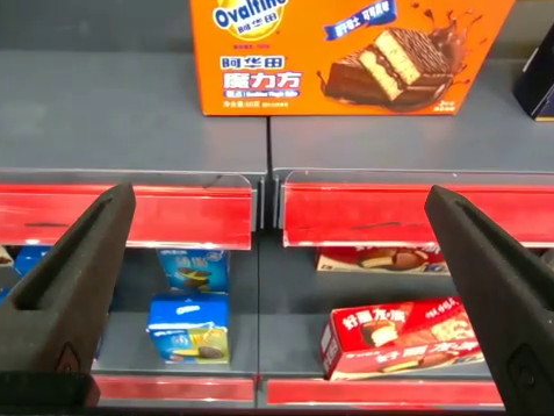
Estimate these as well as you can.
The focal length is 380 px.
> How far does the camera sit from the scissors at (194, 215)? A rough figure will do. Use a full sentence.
No scissors in view, so I can't say.
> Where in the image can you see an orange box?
(351, 51)
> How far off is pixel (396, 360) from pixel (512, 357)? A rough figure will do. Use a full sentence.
Pixel (512, 357) and pixel (396, 360) are 48 centimeters apart.
